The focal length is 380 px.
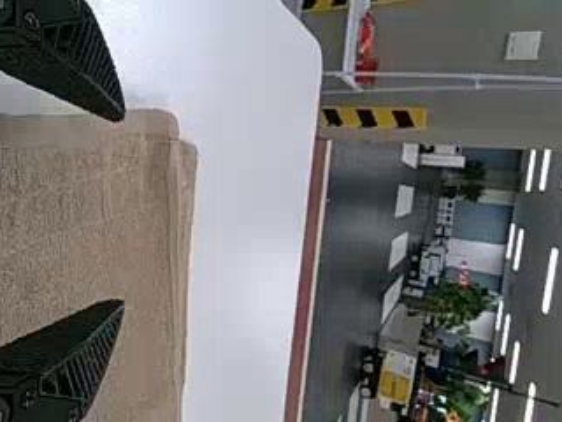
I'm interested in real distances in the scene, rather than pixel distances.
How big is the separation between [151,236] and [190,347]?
145mm

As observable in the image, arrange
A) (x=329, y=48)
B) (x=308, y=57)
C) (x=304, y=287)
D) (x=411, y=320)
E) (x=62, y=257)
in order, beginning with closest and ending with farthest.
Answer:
(x=62, y=257) < (x=308, y=57) < (x=329, y=48) < (x=304, y=287) < (x=411, y=320)

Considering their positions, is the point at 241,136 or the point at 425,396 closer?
the point at 241,136

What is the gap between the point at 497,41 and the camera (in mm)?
1731

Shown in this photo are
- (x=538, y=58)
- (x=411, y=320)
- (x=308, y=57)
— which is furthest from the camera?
(x=411, y=320)

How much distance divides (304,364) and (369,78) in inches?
96.87

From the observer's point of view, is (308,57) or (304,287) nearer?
(308,57)

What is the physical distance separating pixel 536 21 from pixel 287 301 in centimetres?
183.5

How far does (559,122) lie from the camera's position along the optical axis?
1647 millimetres

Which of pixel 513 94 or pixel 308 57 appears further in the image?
pixel 513 94

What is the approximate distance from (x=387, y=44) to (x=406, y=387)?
458.1cm

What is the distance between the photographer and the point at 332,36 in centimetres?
206.2

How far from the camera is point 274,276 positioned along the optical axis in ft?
1.668

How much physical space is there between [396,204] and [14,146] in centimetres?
653.4

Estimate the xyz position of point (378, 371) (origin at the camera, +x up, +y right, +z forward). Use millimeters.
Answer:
(-2282, 1377, 5418)

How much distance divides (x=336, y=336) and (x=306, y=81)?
12.892 feet

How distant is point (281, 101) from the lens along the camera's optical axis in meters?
0.468

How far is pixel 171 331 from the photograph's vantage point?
0.307m

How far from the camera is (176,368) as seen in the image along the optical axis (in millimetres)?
311

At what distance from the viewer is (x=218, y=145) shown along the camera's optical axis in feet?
1.194

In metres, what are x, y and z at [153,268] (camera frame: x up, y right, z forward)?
(-0.043, -0.095, 0.281)

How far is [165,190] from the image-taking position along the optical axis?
0.904 feet

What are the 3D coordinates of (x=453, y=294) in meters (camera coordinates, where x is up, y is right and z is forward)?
(-1.870, 3.864, 8.582)
